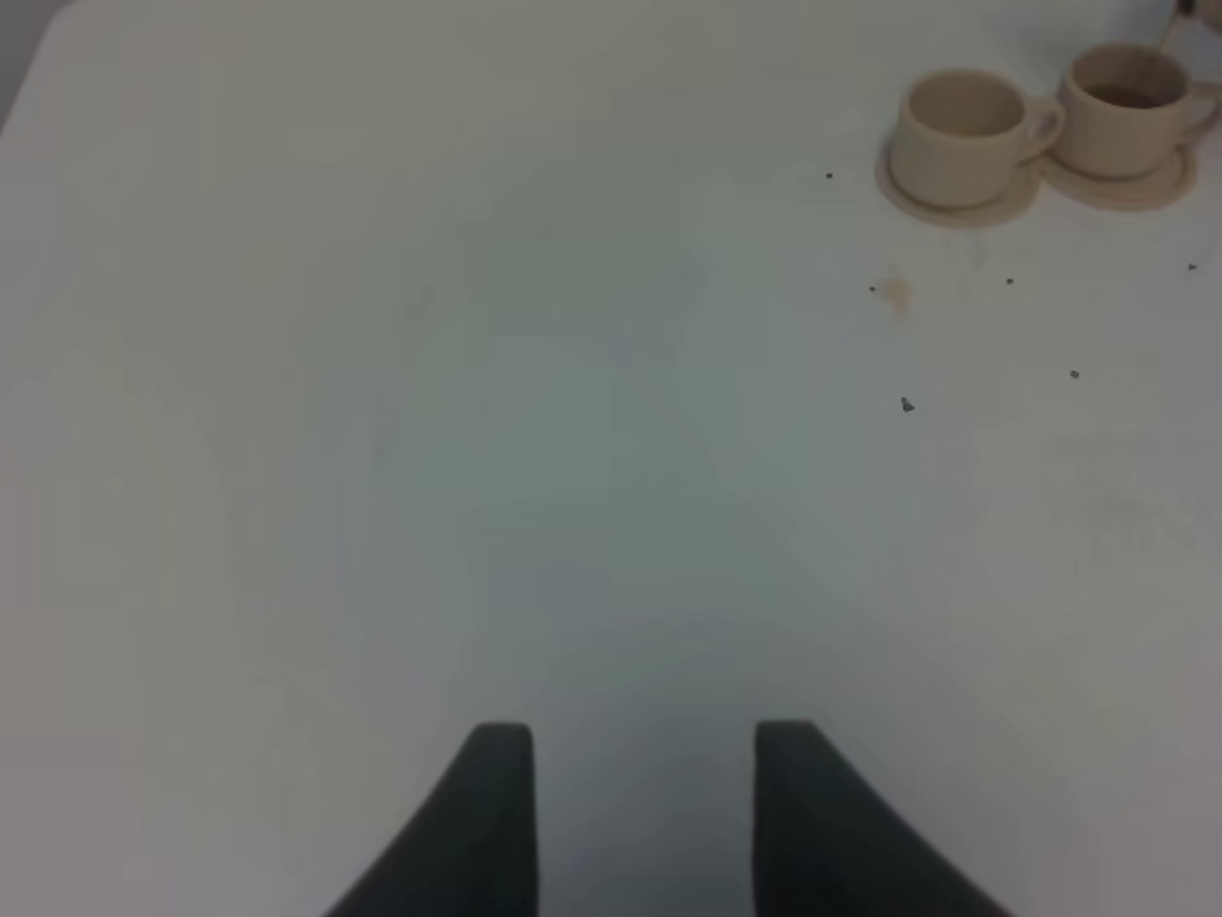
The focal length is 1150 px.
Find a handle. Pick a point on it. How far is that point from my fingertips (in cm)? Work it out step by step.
Where the fingertips would meet: pixel (653, 748), depth ≈ 12.4 cm
Handle: pixel (1045, 113), depth ≈ 50.3 cm
Ahead = object depth - fingertip depth = 50.3 - 12.4 = 37.9 cm
Right of the fingertips ≈ 17.9 cm
Down from the fingertips ≈ -18.2 cm
Straight-line distance = sqrt(ahead^2 + right^2 + down^2) = sqrt(37.9^2 + 17.9^2 + (-18.2)^2) = 45.7 cm
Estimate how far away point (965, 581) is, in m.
0.40
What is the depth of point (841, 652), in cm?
38.5
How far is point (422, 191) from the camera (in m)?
0.54
